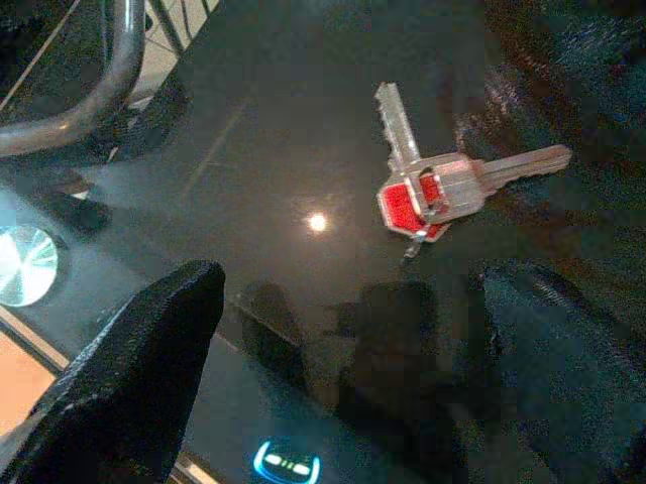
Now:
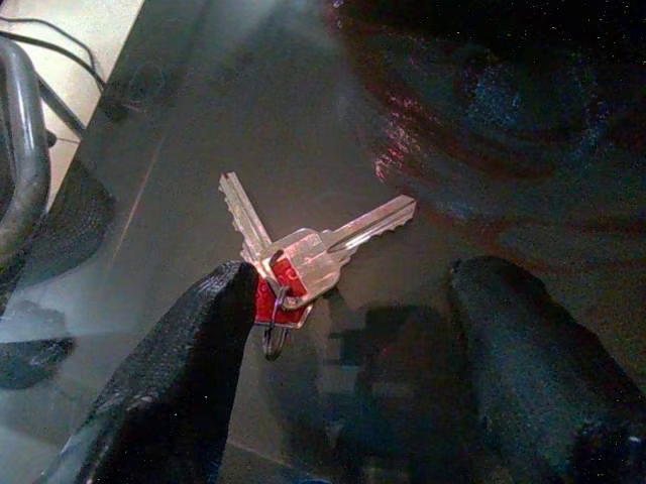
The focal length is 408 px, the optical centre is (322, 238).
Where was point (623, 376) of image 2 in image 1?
on the gripper
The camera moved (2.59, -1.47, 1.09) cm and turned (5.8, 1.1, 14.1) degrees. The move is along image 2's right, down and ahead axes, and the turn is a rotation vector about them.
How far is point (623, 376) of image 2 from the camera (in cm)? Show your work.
Same point in image 1: it moves with the camera, so can't triangulate
Estimated depth ~ 6.0 cm
